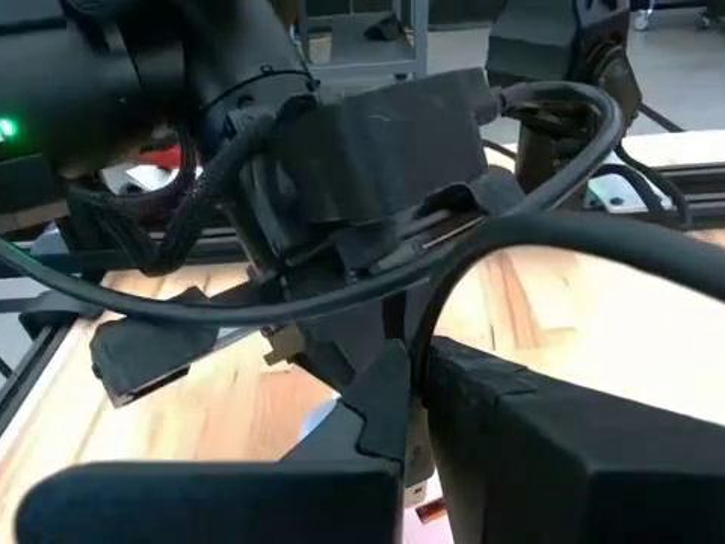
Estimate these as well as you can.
Am I right that the spot at pixel (174,452) is closer to the camera than the spot at pixel (564,260), or not?
A: Yes
B: No
=> A: Yes
Relative to the spot at pixel (73,460), how far back does the spot at pixel (656,287) sit?
A: 3.1 inches
B: 4.5 inches
=> A: 3.1 inches
Which of the spot at pixel (583,500) and the spot at pixel (136,325) is the camera farther from?
A: the spot at pixel (136,325)
B: the spot at pixel (583,500)
=> A: the spot at pixel (136,325)
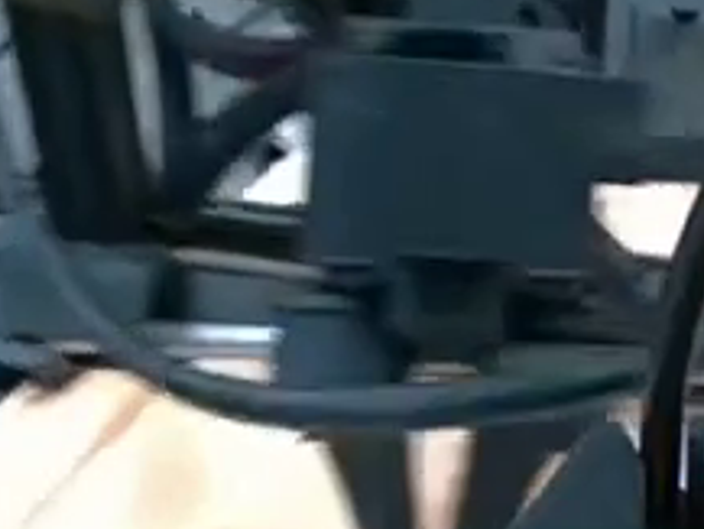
Am I right that the spot at pixel (319,348) is closer to the camera than the spot at pixel (137,111), or not?
A: Yes
B: No
=> A: Yes
Relative to the spot at pixel (472,98), how far back does the spot at pixel (1,507) sit?
A: 10.9 inches
B: 7.7 inches
=> B: 7.7 inches
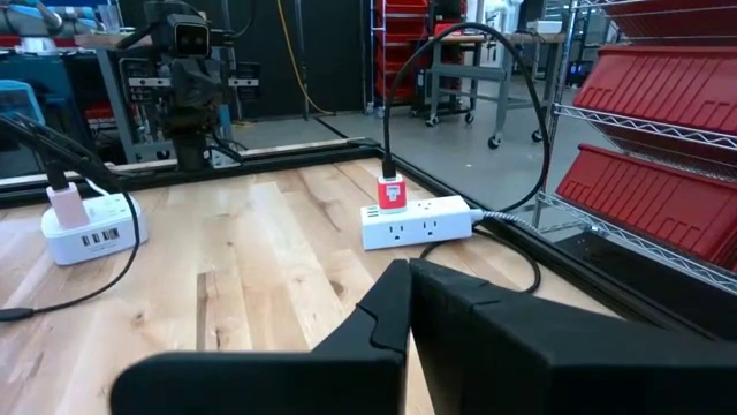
Am I right that the spot at pixel (331,97) is closer to the camera than the spot at pixel (590,175), or not?
A: No
B: Yes
=> A: No
Relative to the spot at pixel (130,334), how far back does the spot at pixel (409,174) sit?
A: 14.1 inches
B: 25.0 inches
=> A: 14.1 inches
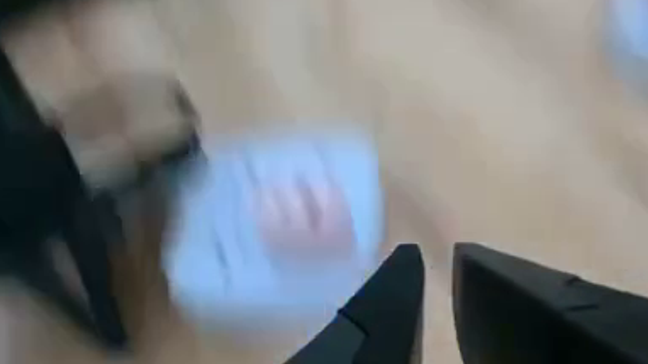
Am I right that the spot at pixel (219,276) is closer to the camera than the spot at pixel (201,71), or not?
A: Yes
B: No
=> A: Yes
Relative to the spot at pixel (365,305), how far back does the spot at pixel (616,226) sit?
A: 8.8 inches
B: 1.4 inches
C: 4.8 inches
D: 2.6 inches
=> A: 8.8 inches
